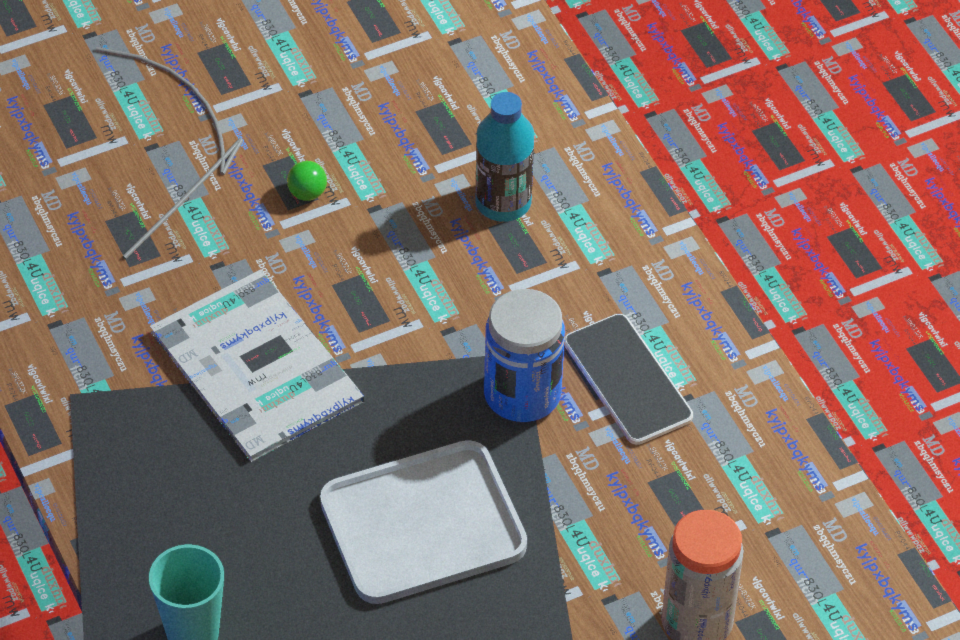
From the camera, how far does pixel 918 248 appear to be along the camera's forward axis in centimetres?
430.3

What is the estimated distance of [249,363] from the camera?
9.826 feet

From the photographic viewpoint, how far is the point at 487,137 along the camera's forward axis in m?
3.042

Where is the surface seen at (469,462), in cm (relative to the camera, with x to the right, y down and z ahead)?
(-1.0, 13.3, 293.6)

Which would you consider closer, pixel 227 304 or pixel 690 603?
pixel 690 603

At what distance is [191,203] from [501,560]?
20.86 inches

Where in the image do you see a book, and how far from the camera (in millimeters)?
(256, 365), 2994 millimeters

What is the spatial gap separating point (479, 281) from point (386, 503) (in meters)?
0.281

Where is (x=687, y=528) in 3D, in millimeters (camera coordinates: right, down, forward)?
(181, 182, 2734)

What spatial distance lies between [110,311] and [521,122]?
43.9cm

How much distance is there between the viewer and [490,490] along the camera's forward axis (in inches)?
114.85

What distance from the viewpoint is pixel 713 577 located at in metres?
2.725

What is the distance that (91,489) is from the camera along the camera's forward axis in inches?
114.80

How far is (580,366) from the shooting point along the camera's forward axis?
9.858ft

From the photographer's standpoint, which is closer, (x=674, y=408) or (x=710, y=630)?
(x=710, y=630)

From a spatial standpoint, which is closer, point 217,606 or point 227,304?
point 217,606

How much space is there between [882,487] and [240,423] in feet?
4.396

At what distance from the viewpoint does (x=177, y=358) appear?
118.02 inches
